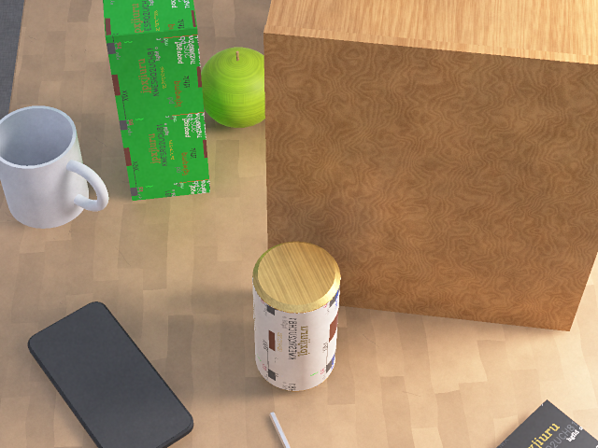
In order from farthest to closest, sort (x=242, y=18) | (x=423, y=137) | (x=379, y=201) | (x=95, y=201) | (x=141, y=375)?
(x=242, y=18) → (x=95, y=201) → (x=141, y=375) → (x=379, y=201) → (x=423, y=137)

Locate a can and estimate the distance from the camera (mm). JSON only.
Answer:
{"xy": [295, 315], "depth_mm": 842}

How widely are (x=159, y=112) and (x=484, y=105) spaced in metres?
0.312

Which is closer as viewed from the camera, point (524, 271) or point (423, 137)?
point (423, 137)

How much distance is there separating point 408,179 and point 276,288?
12.7 cm

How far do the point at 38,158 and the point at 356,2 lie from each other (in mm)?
415

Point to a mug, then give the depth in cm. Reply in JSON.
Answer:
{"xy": [52, 181], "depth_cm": 99.2}

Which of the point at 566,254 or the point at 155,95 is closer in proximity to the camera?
the point at 566,254

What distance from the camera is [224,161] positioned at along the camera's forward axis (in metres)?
1.088

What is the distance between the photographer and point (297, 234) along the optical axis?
3.006 feet

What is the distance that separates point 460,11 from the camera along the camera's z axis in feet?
2.519

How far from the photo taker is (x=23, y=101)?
1.135 metres

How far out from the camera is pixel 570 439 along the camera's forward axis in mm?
889

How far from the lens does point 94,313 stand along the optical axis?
38.17 inches

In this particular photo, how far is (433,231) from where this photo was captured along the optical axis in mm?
891

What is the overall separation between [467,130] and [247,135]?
35.3 centimetres

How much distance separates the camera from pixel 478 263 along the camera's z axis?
91.5cm

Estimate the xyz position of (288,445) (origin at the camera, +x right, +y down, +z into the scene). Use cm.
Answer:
(-0.8, 17.4, 89.8)

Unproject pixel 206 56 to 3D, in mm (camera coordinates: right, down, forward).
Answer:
(-95, -172, 1177)
